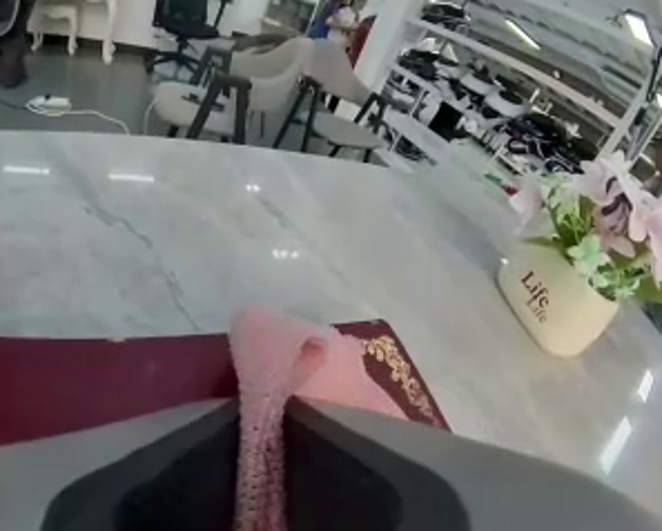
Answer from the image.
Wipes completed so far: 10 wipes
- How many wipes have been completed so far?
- So far, 10 wipes have been completed.
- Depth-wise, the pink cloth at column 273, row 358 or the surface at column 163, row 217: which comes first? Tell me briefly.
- Looks like the pink cloth at column 273, row 358.
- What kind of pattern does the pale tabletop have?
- Grey marble-like veining
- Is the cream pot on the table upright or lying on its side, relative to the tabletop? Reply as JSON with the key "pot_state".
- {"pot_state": "upright"}
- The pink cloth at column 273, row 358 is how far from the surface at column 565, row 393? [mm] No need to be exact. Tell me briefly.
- It comes to 327 millimetres.
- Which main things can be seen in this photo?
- There is a pink cloth held by a dark gripper, a flat dark red item with a gold design, a pot of flowers on a table, and chairs and shelves in the background.
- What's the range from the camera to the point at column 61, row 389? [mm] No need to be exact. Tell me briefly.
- Its depth is about 88 millimetres.
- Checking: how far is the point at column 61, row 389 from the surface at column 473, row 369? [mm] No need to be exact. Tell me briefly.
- They're about 270 millimetres apart.
